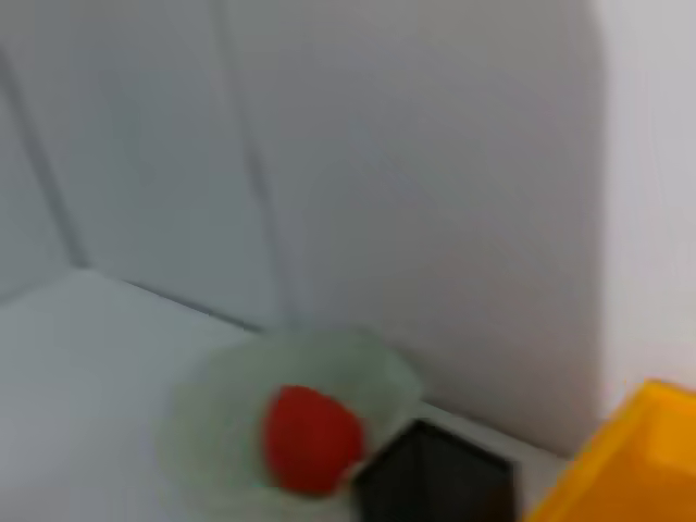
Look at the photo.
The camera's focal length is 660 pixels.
distance from camera to point [593, 124]? No need to be exact. 40 cm
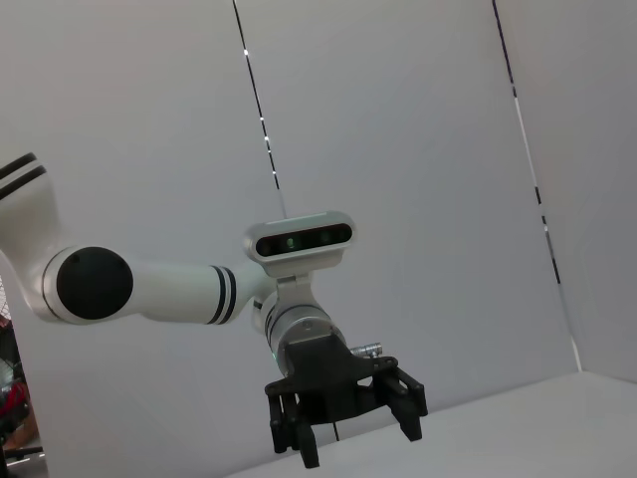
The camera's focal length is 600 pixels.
distance from camera to point [488, 294]? No need to be exact. 96 cm
